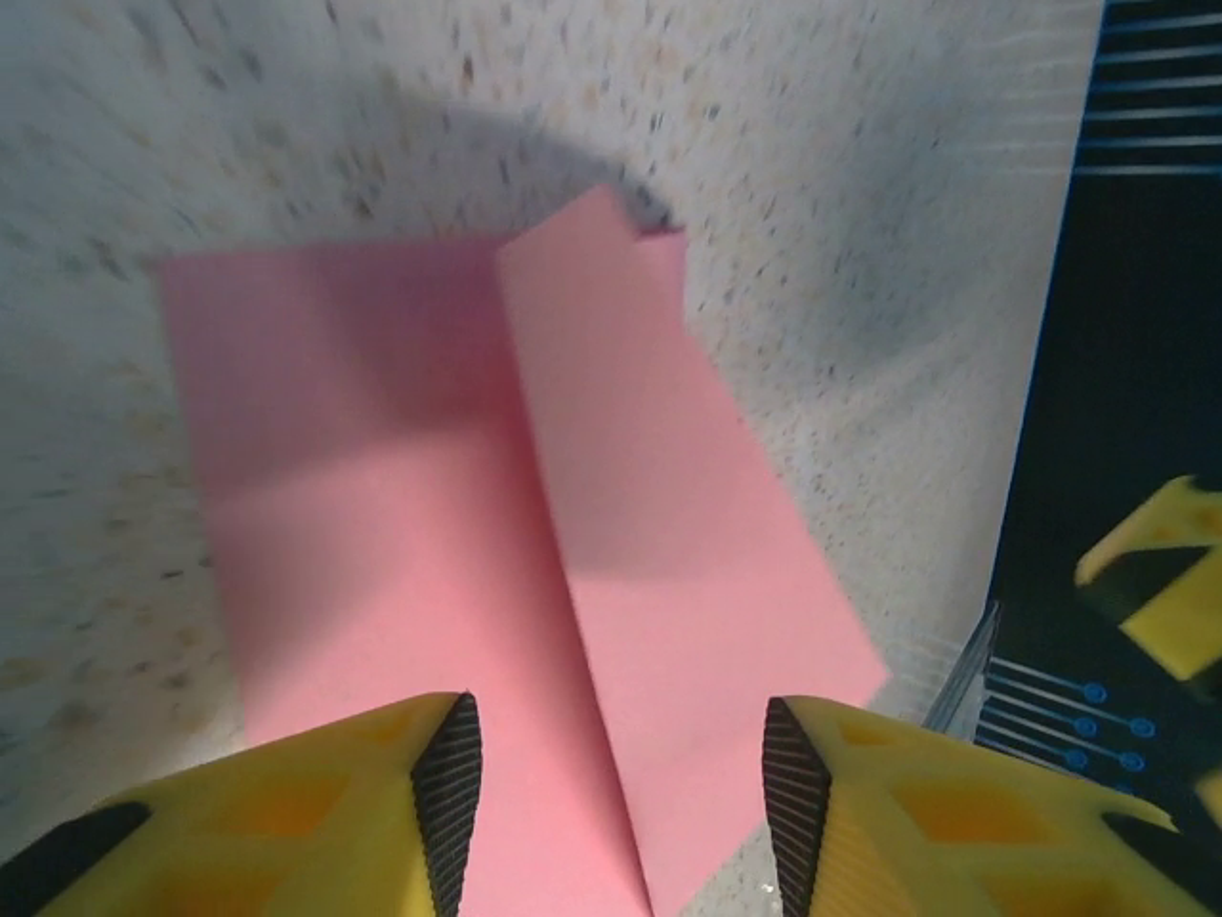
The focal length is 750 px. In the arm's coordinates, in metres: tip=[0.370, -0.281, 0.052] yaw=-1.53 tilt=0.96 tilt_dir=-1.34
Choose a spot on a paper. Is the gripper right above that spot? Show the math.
Paper: pixel (379, 516)
Going straight down, the gripper lands at: (417, 632)
Gap right in the image ≈ -0.005 m
Gap up in the image ≈ 0.021 m
Image right, in the arm's axes = (cos(yaw), sin(yaw)) = (cos(-1.53), sin(-1.53)) = (0.041, -0.999)
Image up, in the arm's axes = (-sin(yaw), cos(yaw)) = (0.999, 0.041)
Move = gap right × image right + gap up × image up = -0.005 × (0.041, -0.999) + 0.021 × (0.999, 0.041) = (0.021, 0.006) m
Target = tip + move = (0.370, -0.281) + (0.021, 0.006) = (0.391, -0.275) m
Length of the move = √(0.021² + 0.006²) = 0.022 m
Lined up (within 0.02 m)? 0.022 ≥ 0.02, so no
